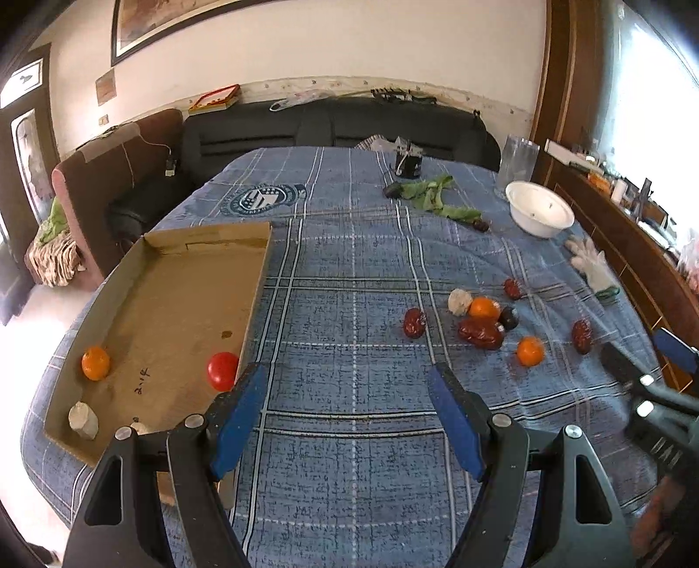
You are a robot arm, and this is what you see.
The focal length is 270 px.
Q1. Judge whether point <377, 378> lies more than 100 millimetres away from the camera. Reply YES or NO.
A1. YES.

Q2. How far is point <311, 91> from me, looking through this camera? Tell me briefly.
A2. Looks like 1122 millimetres.

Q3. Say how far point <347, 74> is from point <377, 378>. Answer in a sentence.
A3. The distance is about 1582 millimetres.

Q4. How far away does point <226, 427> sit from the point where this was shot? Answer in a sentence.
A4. The depth is 73 millimetres.

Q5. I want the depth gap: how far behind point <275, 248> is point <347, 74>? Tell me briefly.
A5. About 794 millimetres.

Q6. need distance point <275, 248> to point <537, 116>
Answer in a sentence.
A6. I'd say 1496 millimetres.

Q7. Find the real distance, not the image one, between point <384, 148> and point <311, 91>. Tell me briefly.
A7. About 662 millimetres apart.

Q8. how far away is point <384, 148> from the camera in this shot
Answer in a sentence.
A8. That's 894 millimetres.

